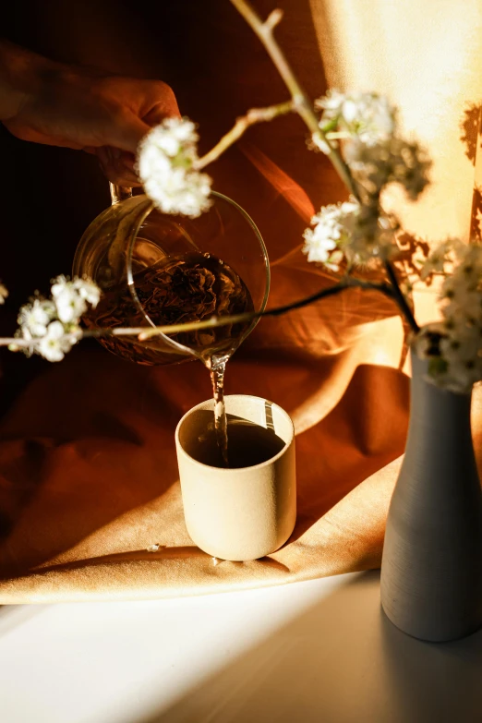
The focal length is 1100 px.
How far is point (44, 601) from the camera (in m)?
0.743
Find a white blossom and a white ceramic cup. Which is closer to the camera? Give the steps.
White blossom: pixel (174, 169), depth ≈ 53.3 cm
White ceramic cup: pixel (240, 490), depth ≈ 71.2 cm
Comparison: 53.3 < 71.2
Closer to the camera: white blossom
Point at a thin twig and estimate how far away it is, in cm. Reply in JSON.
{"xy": [243, 127], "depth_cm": 53.3}
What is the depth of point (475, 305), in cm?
52.6
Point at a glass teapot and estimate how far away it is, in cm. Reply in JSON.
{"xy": [173, 276], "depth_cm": 77.9}
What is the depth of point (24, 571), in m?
0.770
